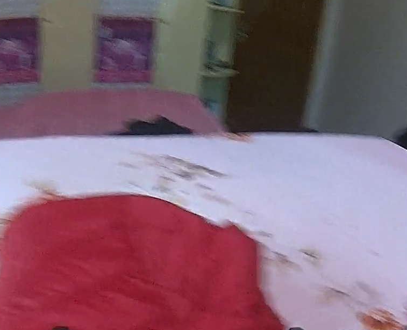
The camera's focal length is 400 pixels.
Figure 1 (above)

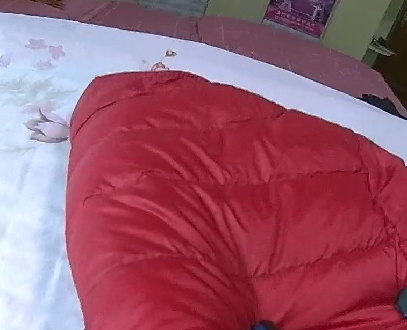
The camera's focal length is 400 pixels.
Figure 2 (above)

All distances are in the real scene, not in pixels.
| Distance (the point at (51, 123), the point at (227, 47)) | 1.22 m |
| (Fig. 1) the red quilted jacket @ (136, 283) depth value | 0.27 m |
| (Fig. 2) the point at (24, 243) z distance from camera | 0.19 m |
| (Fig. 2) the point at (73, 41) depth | 0.42 m |
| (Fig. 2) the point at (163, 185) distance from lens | 0.16 m |
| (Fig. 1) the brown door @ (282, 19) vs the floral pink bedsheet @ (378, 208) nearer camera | The floral pink bedsheet |
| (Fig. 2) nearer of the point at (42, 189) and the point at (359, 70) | The point at (42, 189) |
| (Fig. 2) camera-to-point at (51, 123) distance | 0.29 m |
